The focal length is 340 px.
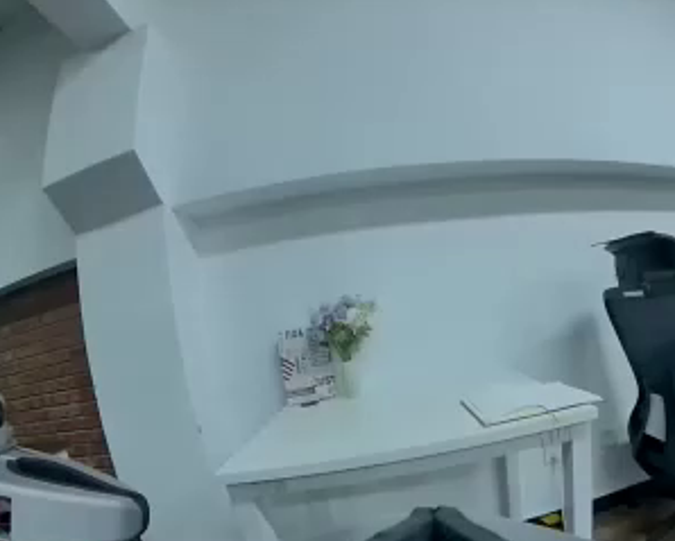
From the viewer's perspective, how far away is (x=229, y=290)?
129.3 centimetres

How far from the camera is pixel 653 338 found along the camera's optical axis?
759 mm

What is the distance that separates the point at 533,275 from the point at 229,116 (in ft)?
4.051

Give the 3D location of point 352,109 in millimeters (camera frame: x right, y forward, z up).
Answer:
(32, 1157, 544)

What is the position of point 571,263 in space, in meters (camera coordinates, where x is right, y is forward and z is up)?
(0.895, 1.134, 0.059)

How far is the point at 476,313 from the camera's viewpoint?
115.9 centimetres

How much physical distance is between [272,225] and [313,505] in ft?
3.525

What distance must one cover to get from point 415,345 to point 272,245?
2.067ft

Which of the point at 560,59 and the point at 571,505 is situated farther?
the point at 560,59

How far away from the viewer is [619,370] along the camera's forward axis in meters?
1.037

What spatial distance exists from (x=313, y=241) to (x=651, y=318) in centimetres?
117.1

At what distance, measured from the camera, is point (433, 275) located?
120.1cm

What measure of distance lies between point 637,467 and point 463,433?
1220 mm

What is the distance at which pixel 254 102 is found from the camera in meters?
1.212

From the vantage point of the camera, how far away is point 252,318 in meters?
1.267

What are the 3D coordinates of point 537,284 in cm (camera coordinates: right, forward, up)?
(74.3, 114.2, -2.9)

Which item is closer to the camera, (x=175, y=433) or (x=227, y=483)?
(x=227, y=483)

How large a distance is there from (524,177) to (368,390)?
1.011 m

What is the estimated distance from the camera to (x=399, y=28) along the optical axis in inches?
46.90

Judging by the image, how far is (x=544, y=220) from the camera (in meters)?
1.173

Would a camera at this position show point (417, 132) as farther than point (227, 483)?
Yes
